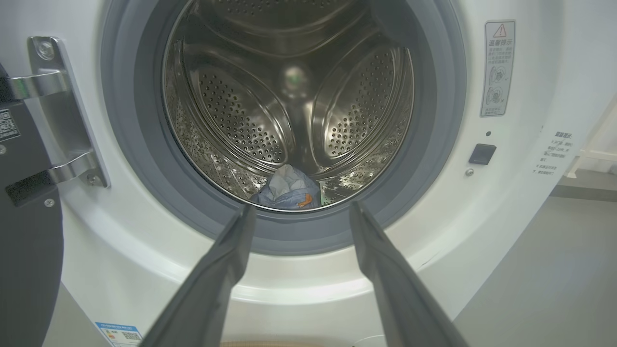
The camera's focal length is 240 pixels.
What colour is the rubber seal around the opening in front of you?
The rubber seal is grey.
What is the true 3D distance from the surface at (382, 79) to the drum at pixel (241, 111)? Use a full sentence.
The 3D distance between the surface at (382, 79) and the drum at pixel (241, 111) comes to 12.4 in.
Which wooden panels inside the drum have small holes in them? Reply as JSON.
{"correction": "The panels with small holes inside the drum are shiny metal, not wood."}
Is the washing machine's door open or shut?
The washing machine's door is open.
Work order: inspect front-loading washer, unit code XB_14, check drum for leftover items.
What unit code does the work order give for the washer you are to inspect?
Unit code XB_14.
